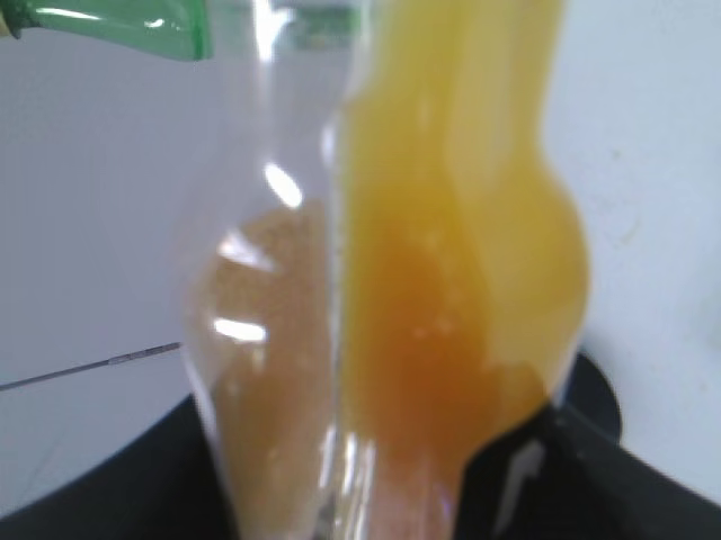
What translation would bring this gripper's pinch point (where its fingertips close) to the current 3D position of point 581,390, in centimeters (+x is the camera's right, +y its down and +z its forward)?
(10.2, 3.1, 14.5)

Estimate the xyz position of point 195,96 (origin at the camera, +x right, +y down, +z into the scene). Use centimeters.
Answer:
(-10.9, -10.2, 36.8)

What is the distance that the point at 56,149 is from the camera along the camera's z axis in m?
0.347

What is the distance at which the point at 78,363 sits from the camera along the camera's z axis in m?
0.363

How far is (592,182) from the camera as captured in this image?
0.810 ft

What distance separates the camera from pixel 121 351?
0.368 meters

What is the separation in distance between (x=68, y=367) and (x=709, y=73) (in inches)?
14.87

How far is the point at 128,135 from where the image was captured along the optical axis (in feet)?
1.171

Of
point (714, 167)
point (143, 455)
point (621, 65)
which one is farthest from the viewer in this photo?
point (621, 65)

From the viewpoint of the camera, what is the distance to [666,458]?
0.238 meters

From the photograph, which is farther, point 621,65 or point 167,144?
point 167,144

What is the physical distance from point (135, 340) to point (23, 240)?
9.3cm

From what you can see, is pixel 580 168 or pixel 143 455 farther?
pixel 580 168

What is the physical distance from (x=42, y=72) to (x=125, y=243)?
0.114 m

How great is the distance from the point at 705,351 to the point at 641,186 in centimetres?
6.7

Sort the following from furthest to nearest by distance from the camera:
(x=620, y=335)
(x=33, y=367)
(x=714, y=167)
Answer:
(x=33, y=367)
(x=620, y=335)
(x=714, y=167)

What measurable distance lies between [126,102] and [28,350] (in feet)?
0.559

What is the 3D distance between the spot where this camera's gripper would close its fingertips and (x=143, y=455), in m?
0.053

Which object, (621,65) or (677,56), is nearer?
(677,56)

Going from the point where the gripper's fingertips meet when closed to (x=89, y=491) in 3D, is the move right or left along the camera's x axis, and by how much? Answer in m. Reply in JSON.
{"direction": "left", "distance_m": 0.037}

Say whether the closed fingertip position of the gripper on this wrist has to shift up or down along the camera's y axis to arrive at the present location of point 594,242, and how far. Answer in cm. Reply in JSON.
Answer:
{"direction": "up", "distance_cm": 3.9}

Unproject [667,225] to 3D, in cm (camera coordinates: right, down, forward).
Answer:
(11.7, -1.0, 21.4)

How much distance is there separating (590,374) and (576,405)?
0.018m

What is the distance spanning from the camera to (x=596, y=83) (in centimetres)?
23.3

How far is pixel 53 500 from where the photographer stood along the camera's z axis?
6.8 cm

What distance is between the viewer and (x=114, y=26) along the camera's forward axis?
215mm

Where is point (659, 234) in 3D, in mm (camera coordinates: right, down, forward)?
(116, -6, 218)
